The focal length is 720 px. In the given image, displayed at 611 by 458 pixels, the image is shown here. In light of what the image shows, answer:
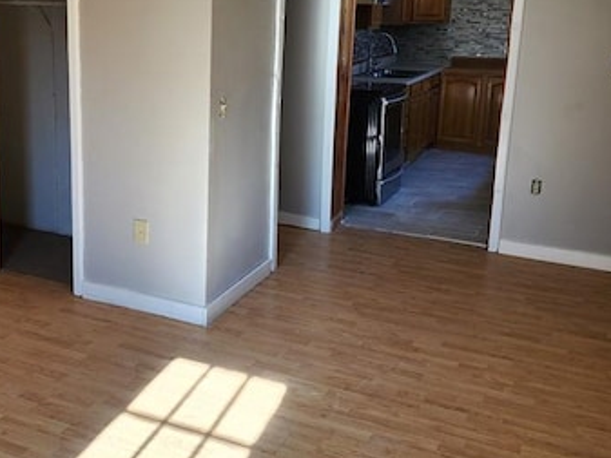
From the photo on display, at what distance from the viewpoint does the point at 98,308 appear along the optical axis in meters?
3.56

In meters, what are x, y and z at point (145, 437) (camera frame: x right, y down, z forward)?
(-0.57, 0.74, 2.58)

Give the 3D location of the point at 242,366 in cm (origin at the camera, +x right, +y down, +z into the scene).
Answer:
(-28, 58, 312)

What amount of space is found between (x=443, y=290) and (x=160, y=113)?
186 centimetres

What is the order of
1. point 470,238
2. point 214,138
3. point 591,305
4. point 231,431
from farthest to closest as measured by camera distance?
point 470,238 → point 591,305 → point 214,138 → point 231,431

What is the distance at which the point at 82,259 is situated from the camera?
3618 mm

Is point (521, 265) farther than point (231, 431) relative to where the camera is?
Yes

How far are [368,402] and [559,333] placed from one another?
47.9 inches

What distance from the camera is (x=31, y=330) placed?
129 inches

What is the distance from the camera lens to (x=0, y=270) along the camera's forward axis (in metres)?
3.93

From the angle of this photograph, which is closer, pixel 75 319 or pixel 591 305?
pixel 75 319

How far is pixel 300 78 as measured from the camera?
474cm

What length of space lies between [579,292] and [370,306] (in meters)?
1.21

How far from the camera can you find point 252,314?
3.65m

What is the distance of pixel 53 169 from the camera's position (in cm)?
445

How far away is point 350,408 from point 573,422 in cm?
82

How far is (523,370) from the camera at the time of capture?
10.8 ft

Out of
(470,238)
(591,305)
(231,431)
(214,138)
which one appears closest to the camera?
(231,431)

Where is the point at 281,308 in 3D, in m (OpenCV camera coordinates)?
(-0.13, 0.40, 3.74)

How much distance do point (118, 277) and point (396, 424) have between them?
1564 millimetres

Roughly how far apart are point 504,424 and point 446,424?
0.71 feet

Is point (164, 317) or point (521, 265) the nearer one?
point (164, 317)

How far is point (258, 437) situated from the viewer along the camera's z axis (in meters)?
2.65
